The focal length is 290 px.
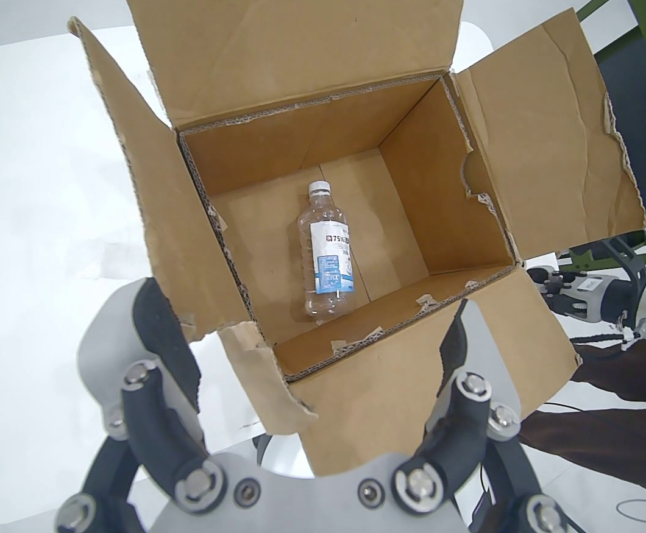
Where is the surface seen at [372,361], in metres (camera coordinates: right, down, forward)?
(0.045, 0.085, 0.258)

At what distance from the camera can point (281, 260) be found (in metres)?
0.412

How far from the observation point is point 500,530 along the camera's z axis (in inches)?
2.37

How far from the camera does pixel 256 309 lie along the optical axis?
39.0cm

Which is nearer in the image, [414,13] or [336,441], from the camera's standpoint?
[336,441]

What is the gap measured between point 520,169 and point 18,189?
57.9 cm

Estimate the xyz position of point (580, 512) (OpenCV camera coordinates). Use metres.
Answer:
(1.350, 1.273, 1.325)

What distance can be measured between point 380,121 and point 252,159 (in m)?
0.175

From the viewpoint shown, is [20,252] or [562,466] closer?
[20,252]

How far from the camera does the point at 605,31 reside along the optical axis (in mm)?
1860

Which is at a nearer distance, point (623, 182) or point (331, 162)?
point (623, 182)

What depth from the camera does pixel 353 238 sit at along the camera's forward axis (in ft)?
1.477

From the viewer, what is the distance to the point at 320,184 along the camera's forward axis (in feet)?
1.348

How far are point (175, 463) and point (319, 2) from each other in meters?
0.310

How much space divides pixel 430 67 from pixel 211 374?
0.442 meters

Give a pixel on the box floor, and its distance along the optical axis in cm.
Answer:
(395, 251), 46.9 cm

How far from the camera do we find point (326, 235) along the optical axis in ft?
1.218

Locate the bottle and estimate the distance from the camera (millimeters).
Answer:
(327,257), 366 millimeters

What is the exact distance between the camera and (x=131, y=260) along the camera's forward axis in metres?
0.355
